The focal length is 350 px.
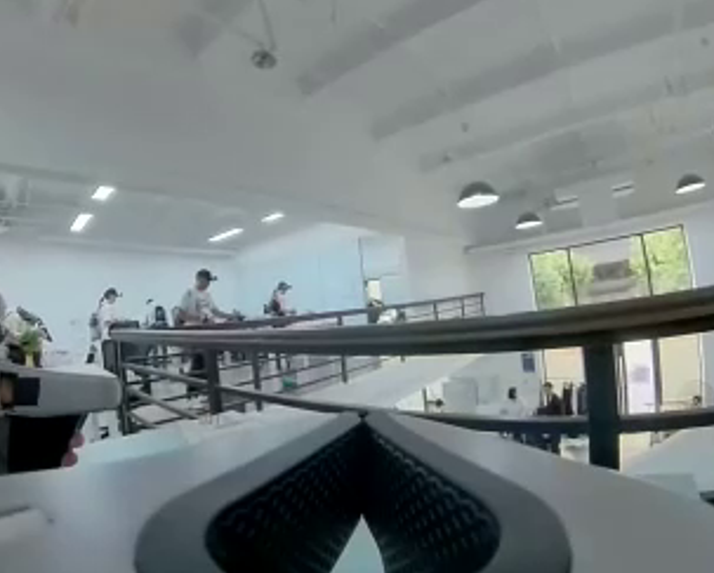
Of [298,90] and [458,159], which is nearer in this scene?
[298,90]

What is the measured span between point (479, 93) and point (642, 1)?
2071 millimetres

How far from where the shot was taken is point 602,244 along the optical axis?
5.483m

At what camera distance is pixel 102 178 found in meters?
2.541

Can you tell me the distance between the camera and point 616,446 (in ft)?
1.867

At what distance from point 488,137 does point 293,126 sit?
9.084ft

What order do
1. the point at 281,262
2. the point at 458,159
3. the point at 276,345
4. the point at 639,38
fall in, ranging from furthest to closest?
the point at 281,262, the point at 458,159, the point at 639,38, the point at 276,345

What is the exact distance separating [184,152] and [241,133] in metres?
0.672

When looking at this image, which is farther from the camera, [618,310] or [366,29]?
[366,29]

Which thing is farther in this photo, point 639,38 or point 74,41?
point 639,38

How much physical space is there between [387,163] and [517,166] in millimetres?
2150

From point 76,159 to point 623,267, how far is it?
298.77 inches

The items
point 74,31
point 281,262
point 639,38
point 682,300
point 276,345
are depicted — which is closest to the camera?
point 682,300

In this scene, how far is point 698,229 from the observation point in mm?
4334

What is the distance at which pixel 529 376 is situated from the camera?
6.482 meters

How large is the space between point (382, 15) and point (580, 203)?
447.6 cm

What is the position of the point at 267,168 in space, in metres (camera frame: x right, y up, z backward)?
(-0.978, 1.259, -3.645)

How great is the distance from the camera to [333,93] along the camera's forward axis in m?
3.865

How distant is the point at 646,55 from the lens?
2.814 m

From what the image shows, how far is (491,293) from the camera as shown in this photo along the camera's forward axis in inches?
247.94

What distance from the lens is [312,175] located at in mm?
4073

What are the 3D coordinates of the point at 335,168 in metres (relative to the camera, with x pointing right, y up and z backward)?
(-0.274, 1.479, -4.302)

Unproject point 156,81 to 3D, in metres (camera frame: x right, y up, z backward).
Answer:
(-1.922, 1.883, -2.779)
